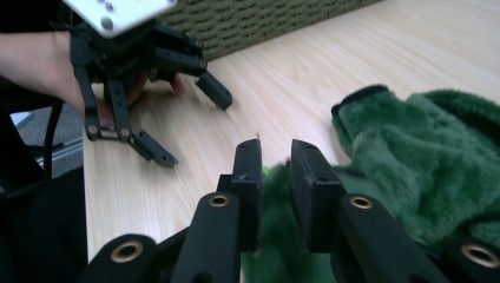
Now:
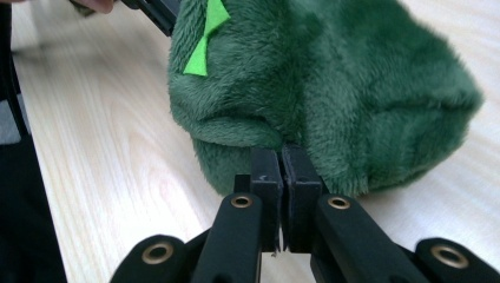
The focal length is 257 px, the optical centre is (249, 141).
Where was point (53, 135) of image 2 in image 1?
[104, 202]
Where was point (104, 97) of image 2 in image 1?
[157, 173]
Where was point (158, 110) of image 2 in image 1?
hidden
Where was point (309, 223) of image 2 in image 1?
on the gripper
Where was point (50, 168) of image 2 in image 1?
[96, 239]
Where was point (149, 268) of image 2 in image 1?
on the gripper
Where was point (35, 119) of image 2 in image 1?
[90, 180]
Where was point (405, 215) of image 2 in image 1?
out of view
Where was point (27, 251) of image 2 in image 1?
out of view
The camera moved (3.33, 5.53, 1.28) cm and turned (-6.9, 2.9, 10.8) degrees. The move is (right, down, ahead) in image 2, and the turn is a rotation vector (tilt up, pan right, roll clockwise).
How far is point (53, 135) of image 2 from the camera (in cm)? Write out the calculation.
Same point in image 1: (104, 202)
Lens distortion: small
Corrected for the turn = (104, 202) rotated by (6.9, -2.9, -10.8) degrees = (102, 199)
Shift in y = 199 - 135 = 64 px
Pixels from centre = 199 - 141 = 58 px
Depth = (focal length × move down - pixels from centre × move ahead) / shift = (257 × 5.53 - 58 × 1.28) / 64 = (1421.21 - 74.24) / 64 = 1346.97 / 64 = 21.0 cm
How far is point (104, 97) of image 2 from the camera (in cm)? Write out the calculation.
Same point in image 1: (157, 173)
Lens distortion: small
Corrected for the turn = (157, 173) rotated by (6.9, -2.9, -10.8) degrees = (148, 160)
Shift in y = 160 - 97 = 63 px
Pixels from centre = 160 - 141 = 19 px
Depth = (focal length × move down - pixels from centre × move ahead) / shift = (257 × 5.53 - 19 × 1.28) / 63 = (1421.21 - 24.32) / 63 = 1396.89 / 63 = 22.2 cm
